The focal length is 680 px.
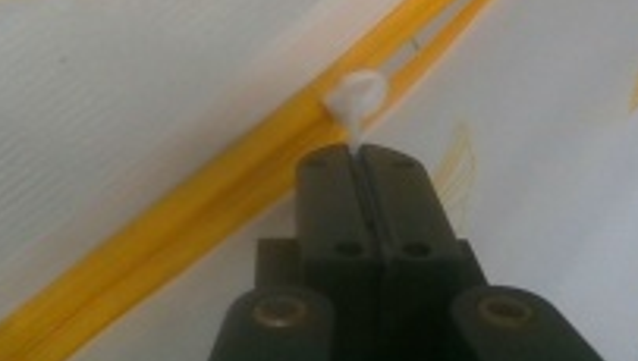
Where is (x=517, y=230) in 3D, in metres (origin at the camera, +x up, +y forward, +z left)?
(-0.016, 0.226, -0.064)

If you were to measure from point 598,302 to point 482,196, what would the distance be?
0.07 m

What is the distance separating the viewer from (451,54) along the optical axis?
8.01 inches

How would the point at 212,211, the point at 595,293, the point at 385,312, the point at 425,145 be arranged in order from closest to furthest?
the point at 385,312, the point at 212,211, the point at 425,145, the point at 595,293

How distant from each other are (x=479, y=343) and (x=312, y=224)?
3.0 centimetres

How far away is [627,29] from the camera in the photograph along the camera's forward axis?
24.7cm

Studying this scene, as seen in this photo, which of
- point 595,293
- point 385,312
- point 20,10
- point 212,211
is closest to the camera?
point 385,312

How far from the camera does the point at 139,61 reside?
0.15 metres

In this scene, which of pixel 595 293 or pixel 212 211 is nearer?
pixel 212 211

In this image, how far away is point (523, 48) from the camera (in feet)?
0.72

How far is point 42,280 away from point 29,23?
0.171ft

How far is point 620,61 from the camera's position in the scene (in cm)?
24.7

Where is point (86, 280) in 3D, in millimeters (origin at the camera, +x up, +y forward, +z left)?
(-21, 139, 48)

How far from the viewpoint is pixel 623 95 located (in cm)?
24.9

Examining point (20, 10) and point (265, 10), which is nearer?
point (20, 10)

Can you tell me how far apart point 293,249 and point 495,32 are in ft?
0.47

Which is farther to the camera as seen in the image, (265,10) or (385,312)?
(265,10)

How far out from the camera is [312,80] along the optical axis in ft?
0.56

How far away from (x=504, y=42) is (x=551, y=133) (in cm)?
3.8

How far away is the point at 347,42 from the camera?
177 millimetres

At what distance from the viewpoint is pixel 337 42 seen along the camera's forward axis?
17.6 centimetres

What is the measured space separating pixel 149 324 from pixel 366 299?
0.08 meters

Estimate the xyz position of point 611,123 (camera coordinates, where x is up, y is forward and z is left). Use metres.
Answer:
(0.020, 0.247, -0.104)
